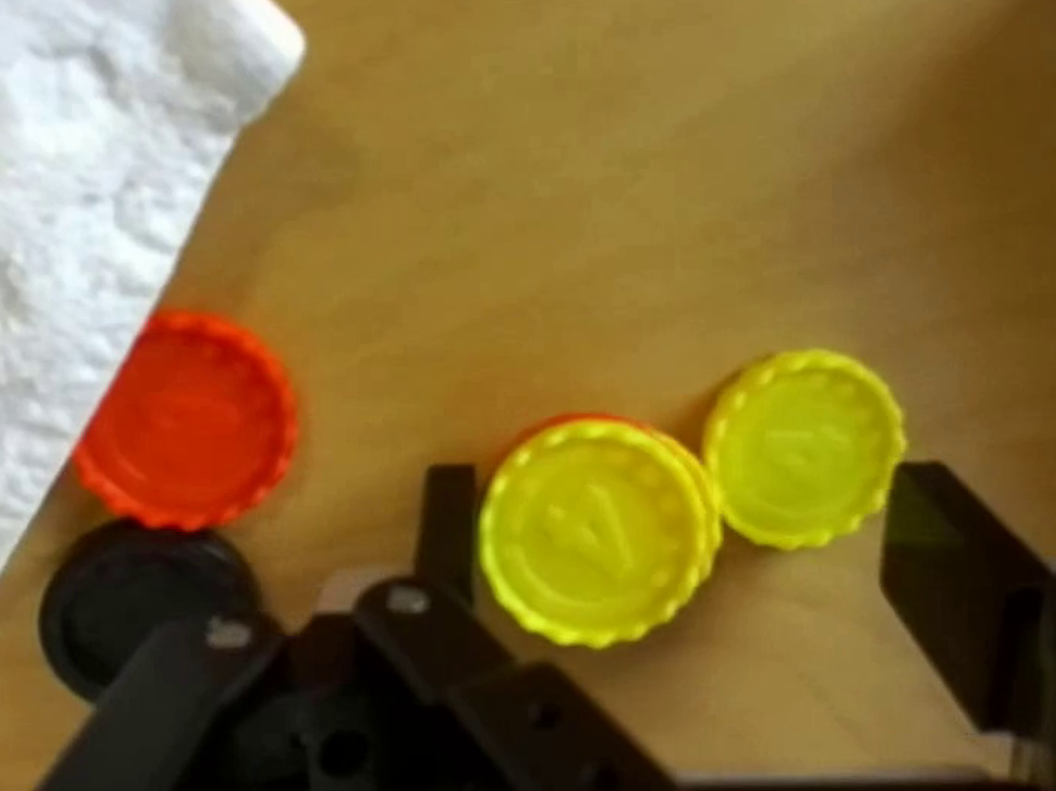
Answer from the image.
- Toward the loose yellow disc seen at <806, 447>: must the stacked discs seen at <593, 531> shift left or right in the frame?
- Right.
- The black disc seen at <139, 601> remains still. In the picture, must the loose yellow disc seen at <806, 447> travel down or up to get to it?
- Down.
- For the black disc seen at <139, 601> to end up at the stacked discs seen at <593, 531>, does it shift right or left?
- Right.
